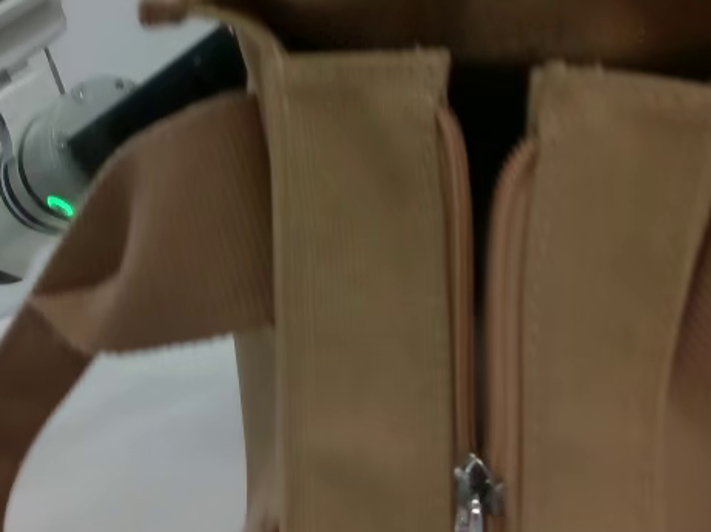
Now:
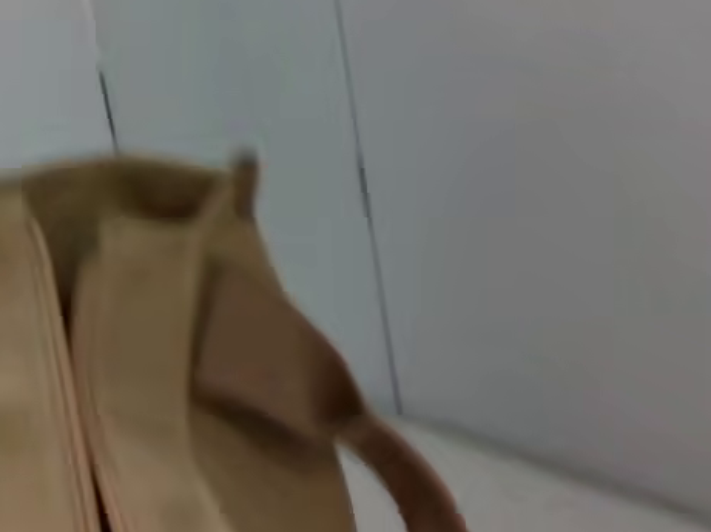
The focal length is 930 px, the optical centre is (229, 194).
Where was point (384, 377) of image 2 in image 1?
out of view
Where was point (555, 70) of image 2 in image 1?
out of view
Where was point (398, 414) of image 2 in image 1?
out of view
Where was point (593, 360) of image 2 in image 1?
out of view
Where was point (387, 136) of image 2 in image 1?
out of view
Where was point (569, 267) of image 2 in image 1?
out of view
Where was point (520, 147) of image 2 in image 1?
out of view
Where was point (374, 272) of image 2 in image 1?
out of view
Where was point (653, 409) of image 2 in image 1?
out of view
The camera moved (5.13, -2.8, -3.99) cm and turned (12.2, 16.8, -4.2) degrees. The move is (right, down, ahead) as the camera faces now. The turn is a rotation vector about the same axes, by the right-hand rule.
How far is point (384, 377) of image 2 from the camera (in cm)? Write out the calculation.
Same point in image 1: out of view, so can't triangulate
Depth ~ 76.1 cm
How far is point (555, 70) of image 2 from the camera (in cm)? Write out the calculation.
Same point in image 1: out of view, so can't triangulate
Depth ~ 55.4 cm
